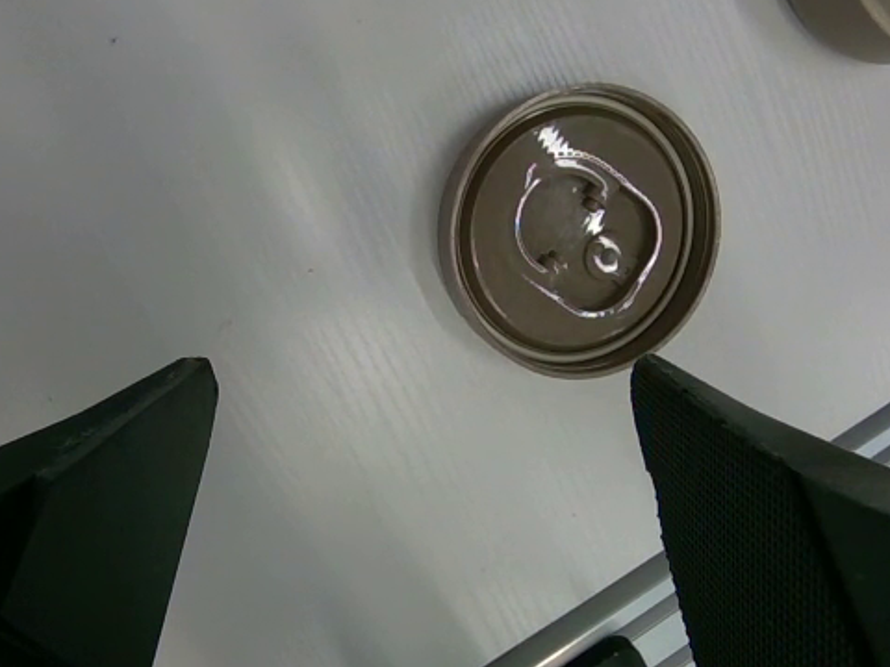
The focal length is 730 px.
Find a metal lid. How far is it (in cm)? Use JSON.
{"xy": [581, 208], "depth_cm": 29.1}
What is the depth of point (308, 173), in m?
0.27
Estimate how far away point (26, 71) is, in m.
0.24
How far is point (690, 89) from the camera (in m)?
0.30
